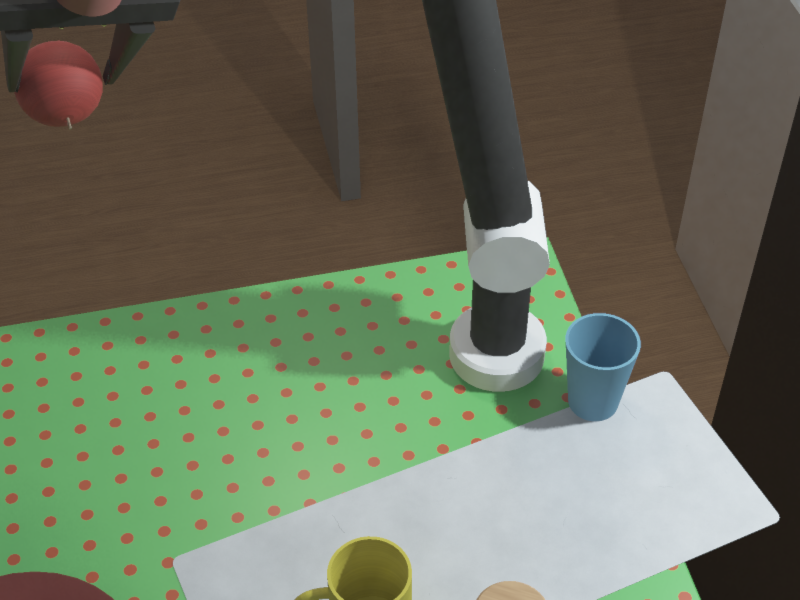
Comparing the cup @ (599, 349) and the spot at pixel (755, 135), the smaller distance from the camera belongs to the cup @ (599, 349).
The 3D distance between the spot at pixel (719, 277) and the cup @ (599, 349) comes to 120 centimeters.
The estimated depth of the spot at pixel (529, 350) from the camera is 141 centimeters.
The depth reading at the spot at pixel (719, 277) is 252 centimeters.
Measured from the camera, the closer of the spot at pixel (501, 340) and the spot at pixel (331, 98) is the spot at pixel (501, 340).
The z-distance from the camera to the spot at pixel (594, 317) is 136 centimeters.
